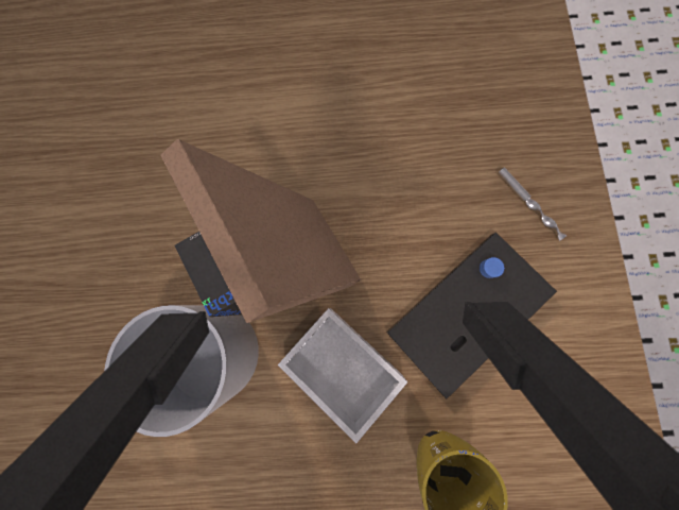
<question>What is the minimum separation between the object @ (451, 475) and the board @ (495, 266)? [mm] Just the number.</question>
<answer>26</answer>
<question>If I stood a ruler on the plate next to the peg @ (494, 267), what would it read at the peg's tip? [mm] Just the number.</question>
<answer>10</answer>
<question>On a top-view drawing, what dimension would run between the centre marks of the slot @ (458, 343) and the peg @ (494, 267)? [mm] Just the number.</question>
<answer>77</answer>
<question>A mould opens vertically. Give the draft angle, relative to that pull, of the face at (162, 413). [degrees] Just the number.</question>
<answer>0</answer>
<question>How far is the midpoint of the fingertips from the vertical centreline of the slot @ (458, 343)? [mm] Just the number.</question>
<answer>107</answer>
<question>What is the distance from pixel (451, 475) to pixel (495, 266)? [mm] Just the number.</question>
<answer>188</answer>
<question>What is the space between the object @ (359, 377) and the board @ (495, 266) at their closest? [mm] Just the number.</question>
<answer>15</answer>
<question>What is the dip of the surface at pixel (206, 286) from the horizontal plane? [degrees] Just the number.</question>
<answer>0</answer>
